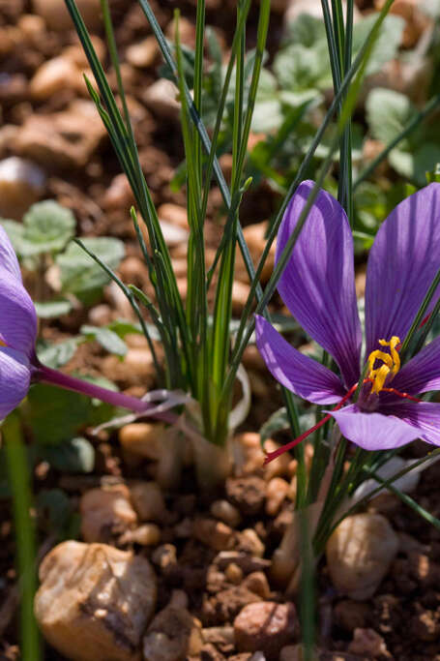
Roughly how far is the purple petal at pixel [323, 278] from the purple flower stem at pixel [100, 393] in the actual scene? The distance of the purple petal at pixel [323, 278] from the purple flower stem at pixel [100, 393] is about 0.055 m.
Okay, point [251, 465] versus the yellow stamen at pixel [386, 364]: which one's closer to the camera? Point [251, 465] and the yellow stamen at pixel [386, 364] differ in depth, and the closer of them is the yellow stamen at pixel [386, 364].
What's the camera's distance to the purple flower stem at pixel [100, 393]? The camera sees the purple flower stem at pixel [100, 393] at a depth of 0.249 m.
